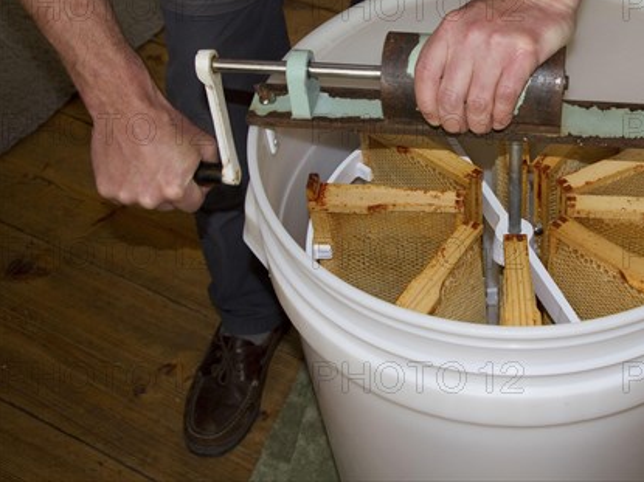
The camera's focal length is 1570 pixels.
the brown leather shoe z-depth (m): 2.02
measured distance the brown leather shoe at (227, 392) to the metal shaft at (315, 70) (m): 0.73
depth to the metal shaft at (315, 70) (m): 1.42
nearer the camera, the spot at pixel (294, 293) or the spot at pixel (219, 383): spot at pixel (294, 293)
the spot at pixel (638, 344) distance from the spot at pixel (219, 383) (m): 0.79
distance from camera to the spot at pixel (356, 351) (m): 1.45
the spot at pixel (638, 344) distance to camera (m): 1.41
